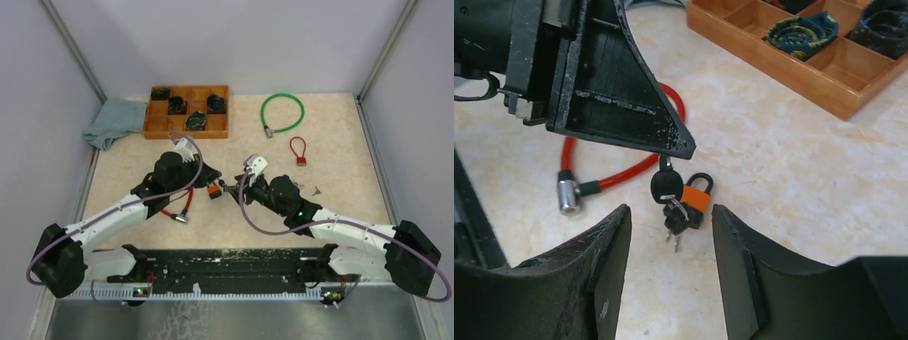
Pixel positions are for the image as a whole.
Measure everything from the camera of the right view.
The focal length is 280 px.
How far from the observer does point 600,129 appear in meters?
0.162

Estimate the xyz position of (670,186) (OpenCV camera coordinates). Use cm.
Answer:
(-0.7, 0.9, 18.5)

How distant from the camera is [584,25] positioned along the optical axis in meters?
0.137

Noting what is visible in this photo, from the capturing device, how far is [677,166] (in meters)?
0.377

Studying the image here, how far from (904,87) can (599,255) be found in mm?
504

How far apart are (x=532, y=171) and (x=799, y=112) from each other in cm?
39.6

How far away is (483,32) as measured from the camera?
5.13 inches

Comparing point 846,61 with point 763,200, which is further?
point 846,61

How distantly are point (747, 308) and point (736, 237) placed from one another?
24 mm

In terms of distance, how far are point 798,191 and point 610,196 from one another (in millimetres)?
236

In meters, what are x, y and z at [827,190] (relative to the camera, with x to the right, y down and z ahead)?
(0.179, 0.023, 0.336)

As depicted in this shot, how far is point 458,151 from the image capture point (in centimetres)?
43.3

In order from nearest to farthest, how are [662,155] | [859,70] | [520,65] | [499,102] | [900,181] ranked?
[520,65]
[662,155]
[900,181]
[859,70]
[499,102]

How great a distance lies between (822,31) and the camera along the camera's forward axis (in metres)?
0.405

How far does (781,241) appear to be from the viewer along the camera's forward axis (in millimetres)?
310

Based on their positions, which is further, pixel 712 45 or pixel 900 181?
pixel 712 45

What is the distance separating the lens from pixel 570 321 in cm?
6.2
